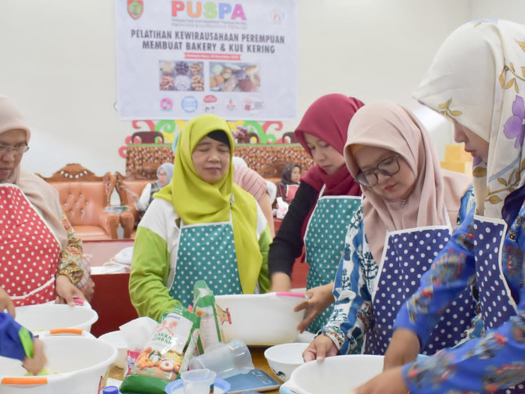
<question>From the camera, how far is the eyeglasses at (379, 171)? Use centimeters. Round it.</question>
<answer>231 centimeters</answer>
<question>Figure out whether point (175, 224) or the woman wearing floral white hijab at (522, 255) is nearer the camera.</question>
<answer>the woman wearing floral white hijab at (522, 255)</answer>
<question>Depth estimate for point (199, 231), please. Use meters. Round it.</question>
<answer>2.93 meters</answer>
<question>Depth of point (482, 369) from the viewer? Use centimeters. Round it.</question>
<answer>157 centimeters</answer>
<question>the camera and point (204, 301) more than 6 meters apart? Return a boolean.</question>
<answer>false</answer>
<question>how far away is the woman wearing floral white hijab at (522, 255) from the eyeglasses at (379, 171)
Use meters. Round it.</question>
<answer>0.68 meters</answer>
